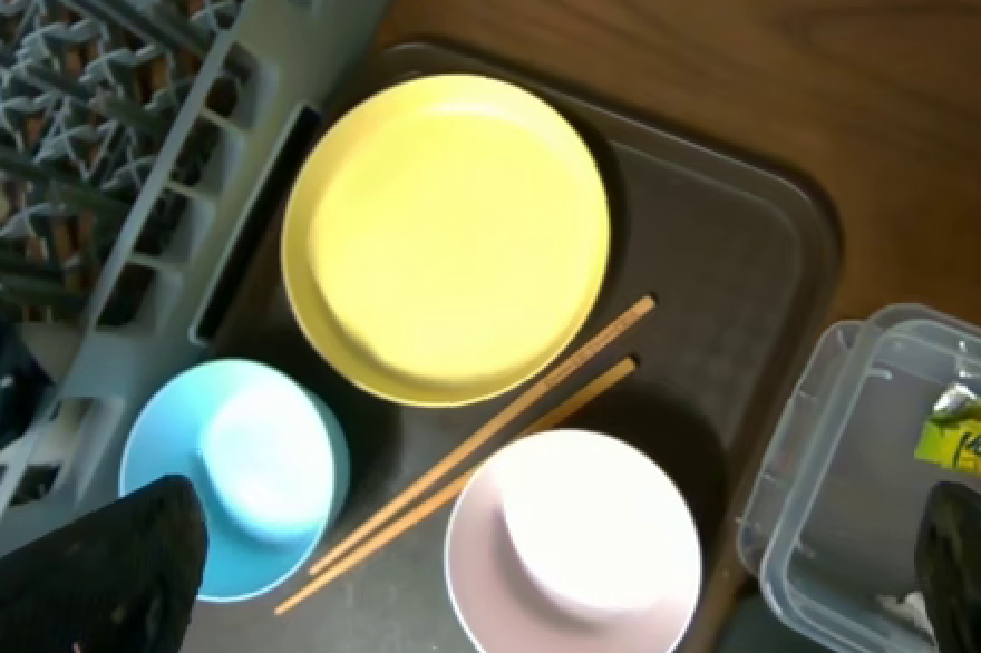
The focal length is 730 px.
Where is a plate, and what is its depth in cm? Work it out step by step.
Location: (447, 235)
Opposite edges: (325, 361), (568, 118)
Apparent size = sqrt((568 - 325)^2 + (361 - 118)^2) = 344 px
Real size ≈ 19.1 cm
Distance = focal length * real size / apparent size = 730 * 19.1 / 344 = 40.5 cm
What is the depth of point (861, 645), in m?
0.30
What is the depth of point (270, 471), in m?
0.41
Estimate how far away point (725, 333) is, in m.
0.39
